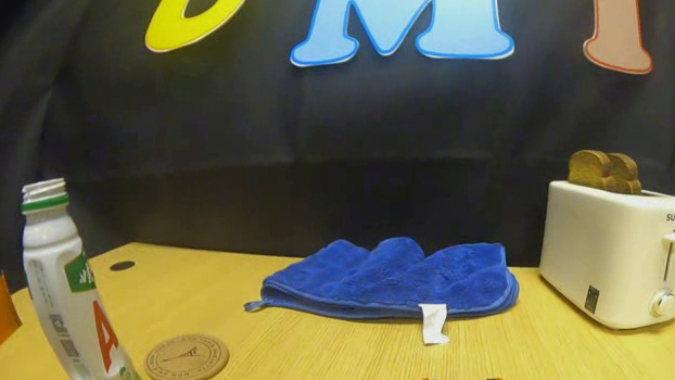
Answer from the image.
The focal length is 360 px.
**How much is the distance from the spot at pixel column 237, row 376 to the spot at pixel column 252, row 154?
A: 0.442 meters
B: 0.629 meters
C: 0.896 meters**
A: 0.442 meters

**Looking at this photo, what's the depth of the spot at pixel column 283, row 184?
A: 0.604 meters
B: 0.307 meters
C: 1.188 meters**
A: 0.604 meters

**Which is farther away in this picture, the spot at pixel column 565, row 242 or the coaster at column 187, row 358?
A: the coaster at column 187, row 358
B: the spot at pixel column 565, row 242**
B: the spot at pixel column 565, row 242

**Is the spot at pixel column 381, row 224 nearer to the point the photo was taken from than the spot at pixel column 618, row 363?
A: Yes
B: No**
B: No

